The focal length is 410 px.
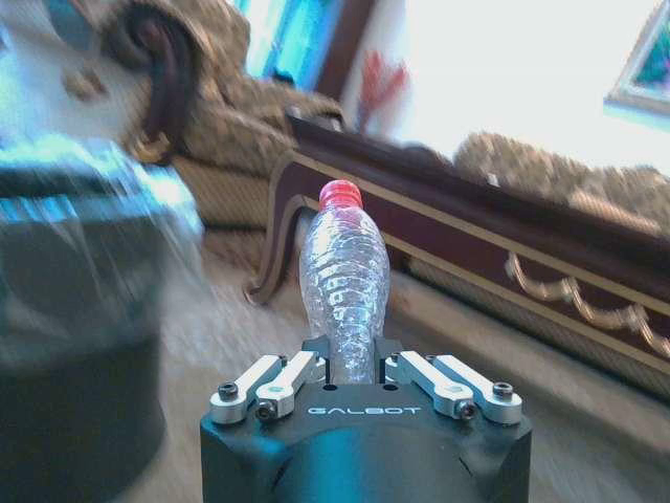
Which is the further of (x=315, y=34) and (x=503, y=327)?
(x=315, y=34)

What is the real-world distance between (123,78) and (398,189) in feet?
2.62

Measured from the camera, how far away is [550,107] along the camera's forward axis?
2.64 metres

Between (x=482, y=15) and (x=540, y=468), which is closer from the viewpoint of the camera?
(x=540, y=468)

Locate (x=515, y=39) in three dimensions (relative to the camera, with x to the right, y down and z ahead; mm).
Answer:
(1251, -1446, 2736)

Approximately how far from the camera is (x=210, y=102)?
1.32 metres

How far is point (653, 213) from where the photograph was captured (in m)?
2.15

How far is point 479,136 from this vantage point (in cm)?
258.6

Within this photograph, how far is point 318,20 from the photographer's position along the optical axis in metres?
3.10

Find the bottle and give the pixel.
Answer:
[344, 275]

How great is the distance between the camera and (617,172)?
228.1cm

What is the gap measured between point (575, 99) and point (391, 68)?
50.49 inches

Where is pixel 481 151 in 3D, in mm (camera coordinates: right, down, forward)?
(949, -643, 2563)

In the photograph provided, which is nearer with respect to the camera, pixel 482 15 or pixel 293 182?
pixel 293 182

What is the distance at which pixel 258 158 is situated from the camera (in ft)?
4.98

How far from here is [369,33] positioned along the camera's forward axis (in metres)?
3.25

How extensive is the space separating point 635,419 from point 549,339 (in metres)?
0.50

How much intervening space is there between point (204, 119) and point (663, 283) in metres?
1.23
